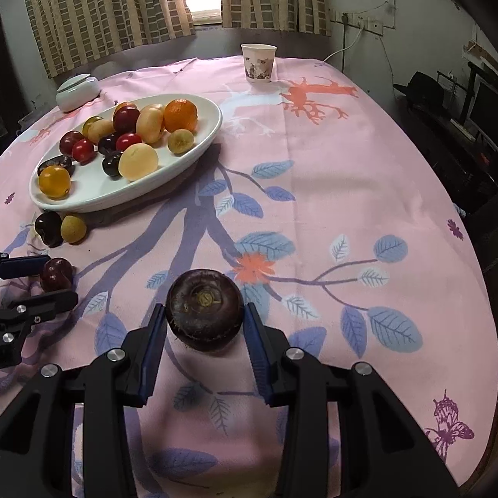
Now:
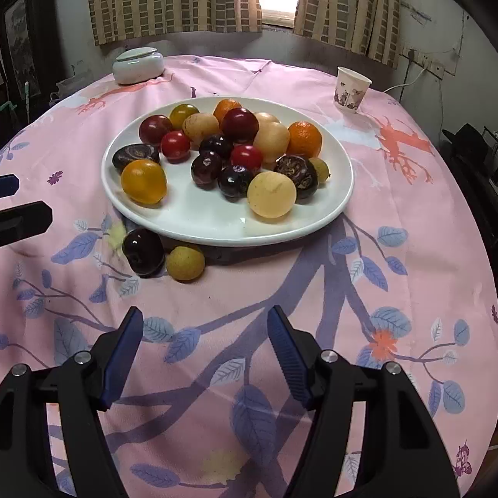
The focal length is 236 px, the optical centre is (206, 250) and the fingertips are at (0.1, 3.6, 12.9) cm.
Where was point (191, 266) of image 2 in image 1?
[71, 228]
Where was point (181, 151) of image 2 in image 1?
[85, 153]
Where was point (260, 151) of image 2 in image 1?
[138, 134]
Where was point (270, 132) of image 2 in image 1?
[144, 116]
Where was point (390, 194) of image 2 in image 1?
[283, 136]
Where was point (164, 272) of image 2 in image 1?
[64, 241]
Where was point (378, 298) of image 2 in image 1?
[249, 225]
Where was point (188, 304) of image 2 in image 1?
[75, 258]
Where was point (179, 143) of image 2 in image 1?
[84, 147]
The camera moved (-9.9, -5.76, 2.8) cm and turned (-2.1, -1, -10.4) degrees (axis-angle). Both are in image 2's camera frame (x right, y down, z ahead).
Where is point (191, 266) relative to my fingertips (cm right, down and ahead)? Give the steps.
Same point in image 1: (71, 228)
Lens distortion: too large to triangulate
Estimated depth ≈ 15.7 cm
Right of the camera = (x - centre x) · depth / focal length = (191 - 206) · 15.7 / 236 = -1.0 cm
Down from the camera = (y - centre y) · depth / focal length = (266 - 250) · 15.7 / 236 = 1.1 cm
From the fingertips = (right, down, depth) - fingertips = (-1.0, 1.1, 15.7) - (0.1, 3.6, 12.9) = (-1.1, -2.5, 2.8) cm
Between the fingers? no
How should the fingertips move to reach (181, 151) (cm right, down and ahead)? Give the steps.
Same point in image 1: (85, 153)
Lens distortion: too large to triangulate
Estimated depth ≈ 22.6 cm
Right of the camera ≈ -2.6 cm
Down from the camera ≈ -10.2 cm
From the fingertips = (right, down, depth) - fingertips = (-2.6, -10.2, 22.6) - (0.1, 3.6, 12.9) = (-2.7, -13.8, 9.7) cm
Between the fingers? no
